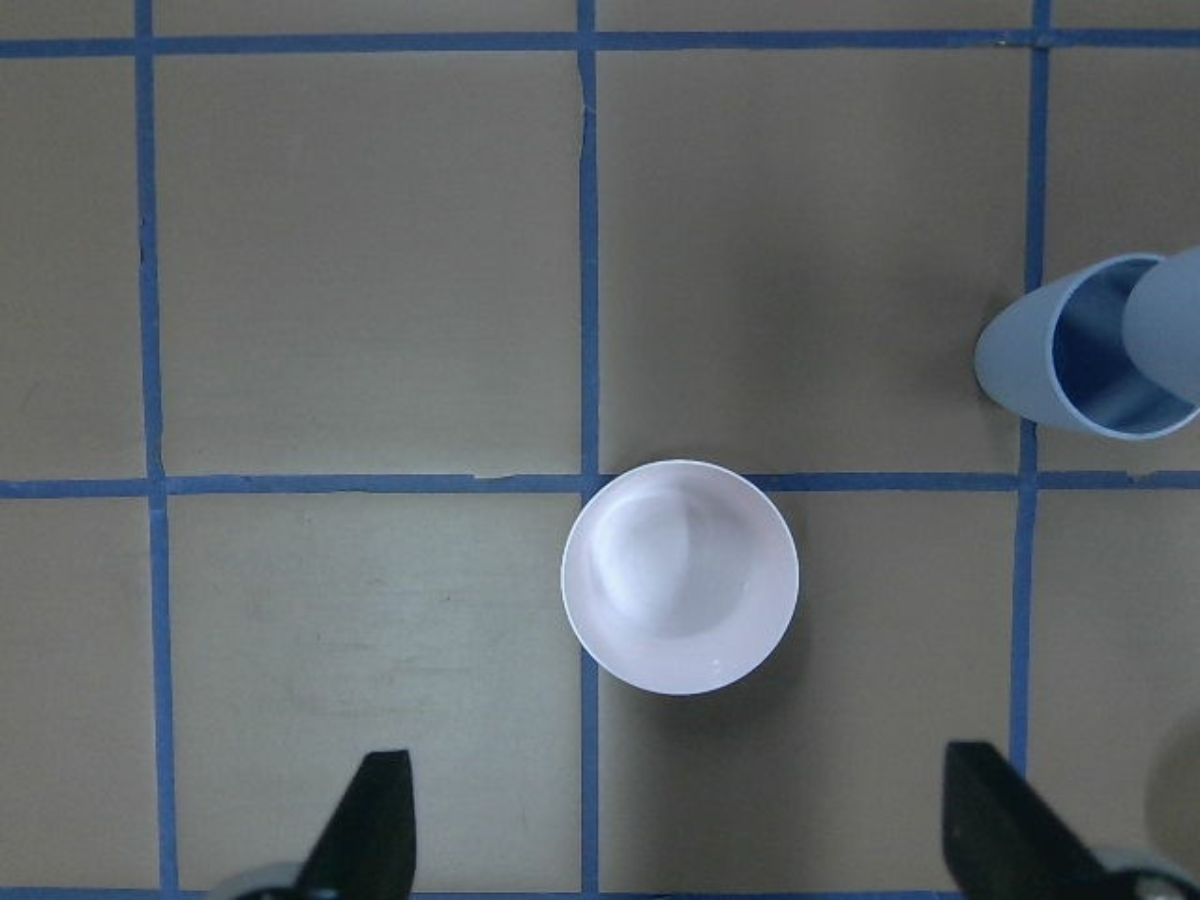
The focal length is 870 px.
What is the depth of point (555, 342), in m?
0.476
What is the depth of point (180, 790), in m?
0.491
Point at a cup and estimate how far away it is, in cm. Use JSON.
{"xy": [1159, 327], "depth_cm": 33.9}
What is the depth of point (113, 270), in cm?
47.6
